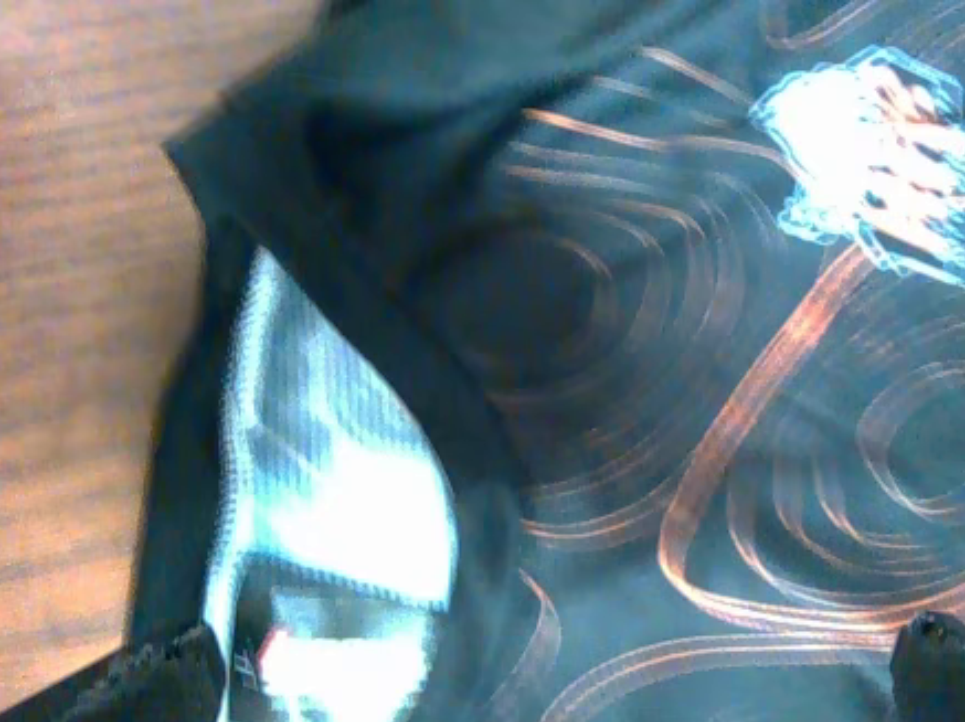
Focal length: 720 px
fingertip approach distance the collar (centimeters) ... 6
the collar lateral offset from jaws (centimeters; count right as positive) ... -5
